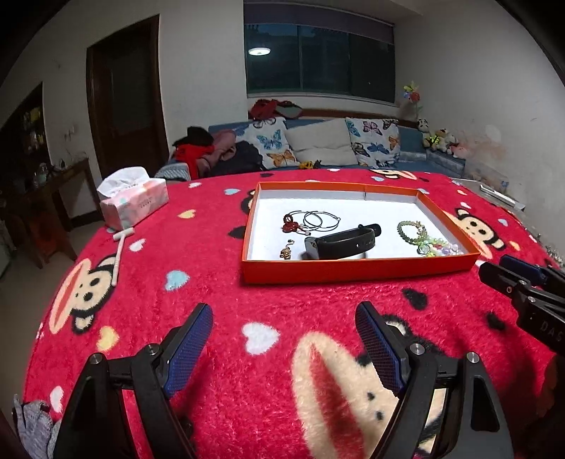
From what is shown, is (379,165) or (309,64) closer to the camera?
(379,165)

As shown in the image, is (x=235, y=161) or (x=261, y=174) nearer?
(x=261, y=174)

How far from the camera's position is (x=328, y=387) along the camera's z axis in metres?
0.129

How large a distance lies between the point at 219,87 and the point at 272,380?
2.094 meters

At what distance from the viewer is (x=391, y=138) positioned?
5.724ft

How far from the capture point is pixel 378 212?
32.7cm

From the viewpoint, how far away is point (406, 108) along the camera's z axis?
2.155 meters

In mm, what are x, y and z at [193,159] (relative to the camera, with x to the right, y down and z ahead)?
(-577, -556, 1238)

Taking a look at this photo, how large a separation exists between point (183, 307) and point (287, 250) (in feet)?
0.433

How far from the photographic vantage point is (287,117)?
171.2 centimetres

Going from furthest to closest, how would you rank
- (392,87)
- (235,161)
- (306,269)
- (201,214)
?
(392,87) → (235,161) → (201,214) → (306,269)

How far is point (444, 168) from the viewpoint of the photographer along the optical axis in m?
1.664

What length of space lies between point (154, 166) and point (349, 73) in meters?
2.648

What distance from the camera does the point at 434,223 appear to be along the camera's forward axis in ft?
0.988

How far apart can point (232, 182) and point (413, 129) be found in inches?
93.50

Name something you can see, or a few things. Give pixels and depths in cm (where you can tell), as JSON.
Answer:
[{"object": "pink tissue box", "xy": [132, 201], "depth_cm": 30.4}, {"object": "black wristband", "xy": [344, 242], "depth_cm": 19.5}, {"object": "green bead bracelet", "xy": [411, 231]}, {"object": "white stick", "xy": [122, 244], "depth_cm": 27.4}, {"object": "orange tray", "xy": [357, 270], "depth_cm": 20.3}, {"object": "small charm", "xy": [287, 251], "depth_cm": 25.0}]

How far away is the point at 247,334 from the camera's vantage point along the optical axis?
0.169 metres

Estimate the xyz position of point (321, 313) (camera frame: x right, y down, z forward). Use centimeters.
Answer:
(3.4, 6.0, 18.4)
